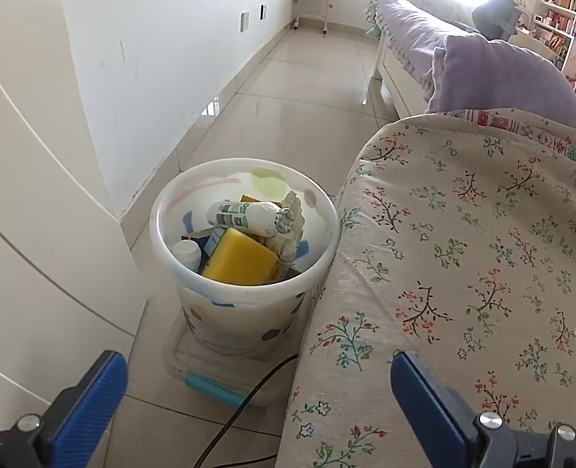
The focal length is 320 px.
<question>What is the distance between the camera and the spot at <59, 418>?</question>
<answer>5.6 cm</answer>
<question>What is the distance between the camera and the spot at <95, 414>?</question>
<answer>6.9 cm</answer>
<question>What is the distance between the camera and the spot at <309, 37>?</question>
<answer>225.8 cm</answer>
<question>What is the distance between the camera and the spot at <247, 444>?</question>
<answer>41.1 cm</answer>
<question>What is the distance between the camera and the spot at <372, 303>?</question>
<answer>24.3 cm</answer>
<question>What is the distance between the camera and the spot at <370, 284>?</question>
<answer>25.5 cm</answer>
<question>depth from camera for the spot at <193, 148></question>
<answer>91.1 cm</answer>
